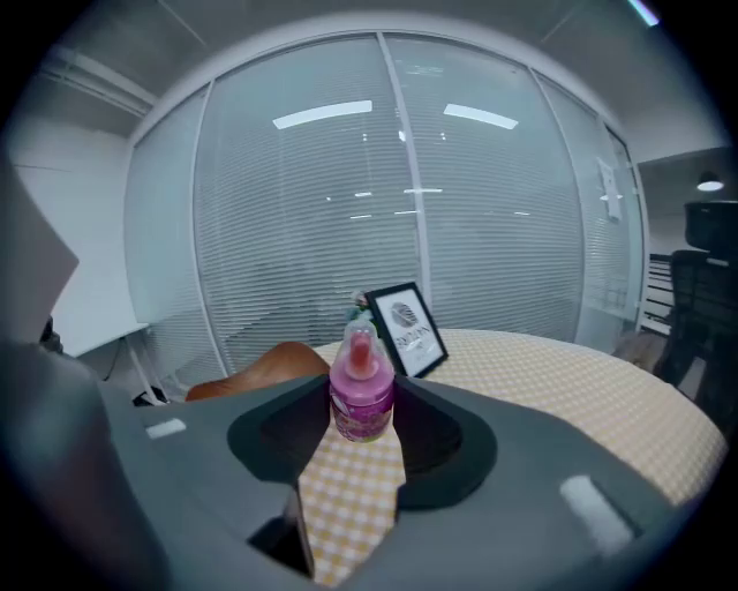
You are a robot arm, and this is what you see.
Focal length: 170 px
<question>From where this photo was taken, how far away is the spot at (x=358, y=224) (millimetres)? Reply in plain English.</question>
<answer>The distance between the camera and the spot at (x=358, y=224) comes out to 637 mm.</answer>
<question>Where in the image can you see the brown chair?</question>
<answer>(x=271, y=366)</answer>
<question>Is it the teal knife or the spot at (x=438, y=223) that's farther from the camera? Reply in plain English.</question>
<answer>This image doesn't seem to have a teal knife in it.</answer>
<question>The spot at (x=212, y=291) closer than the spot at (x=509, y=341)? True or false?</question>
<answer>False.</answer>
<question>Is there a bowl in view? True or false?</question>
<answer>False.</answer>
<question>Of the bottle and the spot at (x=328, y=350), which one is farther from the camera? Reply in plain English.</question>
<answer>Measured from the camera, the farther of the spot at (x=328, y=350) and the bottle is the spot at (x=328, y=350).</answer>
